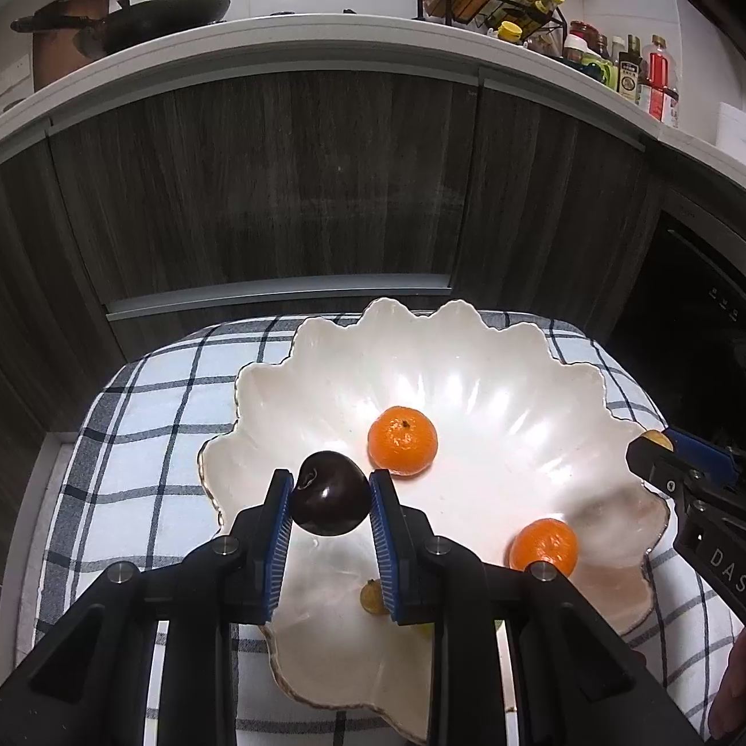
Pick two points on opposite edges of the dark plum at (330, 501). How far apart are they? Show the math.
Actual size ≈ 2.8 cm
Opposite edges: (320, 535), (345, 456)
Apparent size = sqrt((345 - 320)^2 + (535 - 456)^2) = 83 px
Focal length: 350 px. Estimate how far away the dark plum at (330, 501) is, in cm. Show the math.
Depth = focal length * actual size / apparent size = 350 * 2.8 / 83 = 11.8 cm
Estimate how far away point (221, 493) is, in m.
0.171
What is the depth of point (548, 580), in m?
0.057
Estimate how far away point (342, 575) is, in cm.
18.8
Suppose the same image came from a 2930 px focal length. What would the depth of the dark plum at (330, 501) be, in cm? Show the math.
Depth = focal length * actual size / apparent size = 2930 * 2.8 / 83 = 98.8 cm
